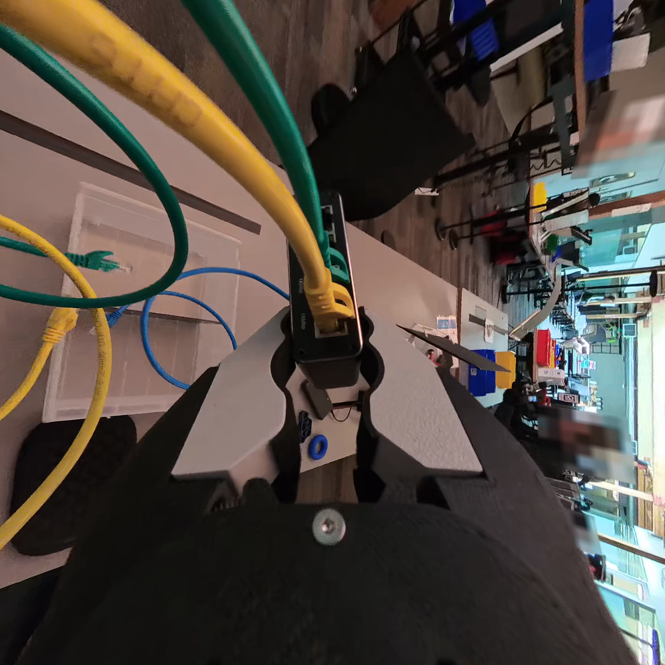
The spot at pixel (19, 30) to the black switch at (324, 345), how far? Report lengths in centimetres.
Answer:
9.0 cm or so.
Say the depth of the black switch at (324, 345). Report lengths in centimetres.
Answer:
10.6 cm.
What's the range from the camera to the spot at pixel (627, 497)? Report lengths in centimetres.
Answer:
Estimated at 469.8 cm.
